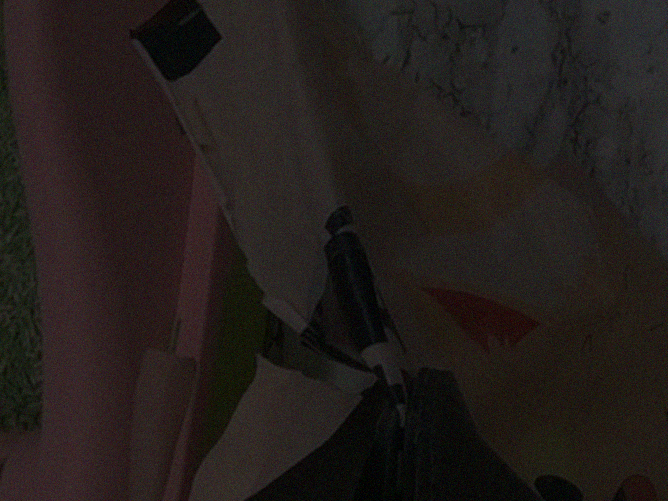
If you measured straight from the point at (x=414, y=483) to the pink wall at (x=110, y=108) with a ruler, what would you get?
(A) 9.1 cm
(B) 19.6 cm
(B)
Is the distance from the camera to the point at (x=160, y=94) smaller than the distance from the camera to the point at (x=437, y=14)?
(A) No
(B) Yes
(B)
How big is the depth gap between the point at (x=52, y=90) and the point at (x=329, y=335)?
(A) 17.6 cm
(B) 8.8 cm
(B)
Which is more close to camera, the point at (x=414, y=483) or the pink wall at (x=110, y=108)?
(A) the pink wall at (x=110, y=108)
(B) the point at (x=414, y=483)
(B)
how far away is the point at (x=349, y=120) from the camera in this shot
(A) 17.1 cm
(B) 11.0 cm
(A)
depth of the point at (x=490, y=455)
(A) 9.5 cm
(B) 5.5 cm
(A)
